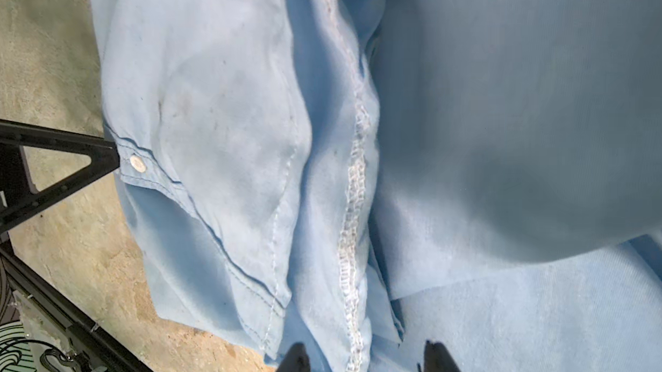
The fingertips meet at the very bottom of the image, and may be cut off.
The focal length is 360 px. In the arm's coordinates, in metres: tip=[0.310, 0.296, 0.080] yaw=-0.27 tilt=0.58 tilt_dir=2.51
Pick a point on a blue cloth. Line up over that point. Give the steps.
Blue cloth: at (613, 61)
Spot straight below the gripper: (432, 261)
Error right in the image: about 0.047 m
Error up in the image: about 0.070 m
Image right, in the arm's axes = (cos(yaw), sin(yaw)) = (cos(-0.27), sin(-0.27)) = (0.964, -0.267)
Image up, in the arm's axes = (-sin(yaw), cos(yaw)) = (0.267, 0.964)
Move = error right * image right + error up * image up = 0.047 * (0.964, -0.267) + 0.070 * (0.267, 0.964) = (0.064, 0.055) m
Target = tip + move = (0.310, 0.296) + (0.064, 0.055) = (0.374, 0.351) m
Length of the move = sqrt(0.064^2 + 0.055^2) = 0.084 m
Already lined up (within 0.02 m)? 0.084 >= 0.02, so no
